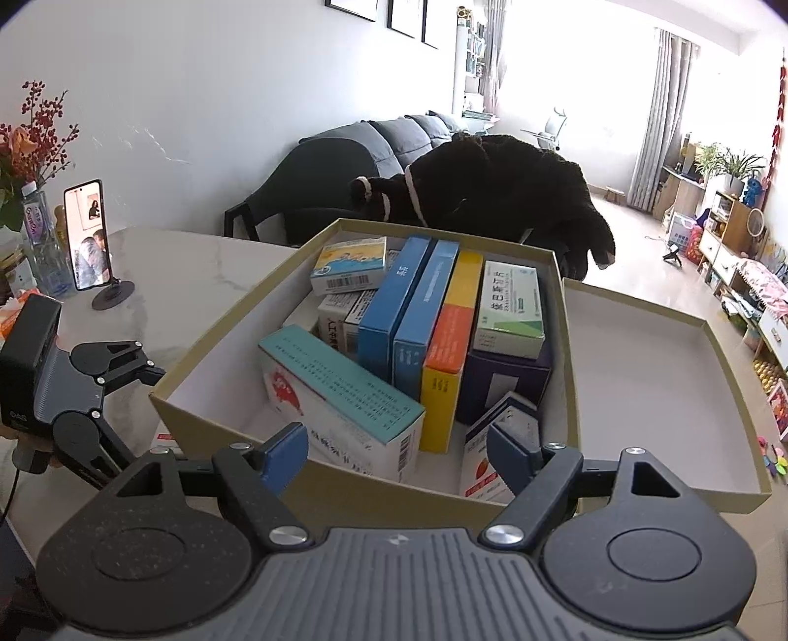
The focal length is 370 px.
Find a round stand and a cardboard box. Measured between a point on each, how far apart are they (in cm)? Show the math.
Round stand: at (111, 297), depth ≈ 46.9 cm
Cardboard box: at (447, 352), depth ≈ 25.1 cm
Gap across the image ≈ 51.4 cm
Depth gap = 46.9 - 25.1 = 21.8 cm
Straight-line distance = √(gap across the image² + depth gap²) = √(51.4² + 21.8²) = 55.8 cm
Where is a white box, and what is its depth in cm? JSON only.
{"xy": [335, 308], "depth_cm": 31.7}
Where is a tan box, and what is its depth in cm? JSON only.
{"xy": [212, 401], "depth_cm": 24.8}
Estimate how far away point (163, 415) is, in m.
0.190
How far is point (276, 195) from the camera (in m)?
1.162
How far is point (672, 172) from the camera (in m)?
2.956
